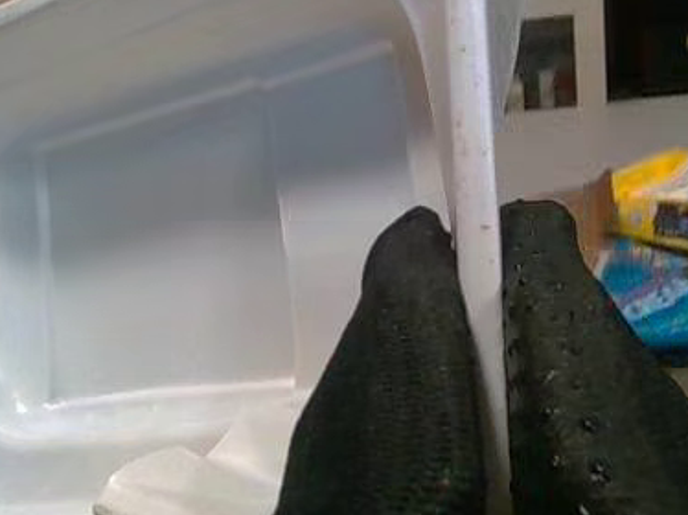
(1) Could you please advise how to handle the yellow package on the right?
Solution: Gently, without crushing it
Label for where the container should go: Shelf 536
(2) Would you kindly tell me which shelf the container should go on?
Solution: Shelf 536
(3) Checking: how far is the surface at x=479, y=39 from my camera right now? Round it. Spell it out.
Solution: eight centimetres
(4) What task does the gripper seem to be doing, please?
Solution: It seems to be gripping the edge of a whitish plastic container, perhaps to move it.
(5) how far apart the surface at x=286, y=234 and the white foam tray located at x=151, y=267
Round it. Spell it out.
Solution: four centimetres
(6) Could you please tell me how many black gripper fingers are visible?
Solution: Two
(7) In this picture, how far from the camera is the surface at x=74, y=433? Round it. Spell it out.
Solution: twenty centimetres
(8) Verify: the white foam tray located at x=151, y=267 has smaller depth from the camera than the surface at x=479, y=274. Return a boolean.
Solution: false
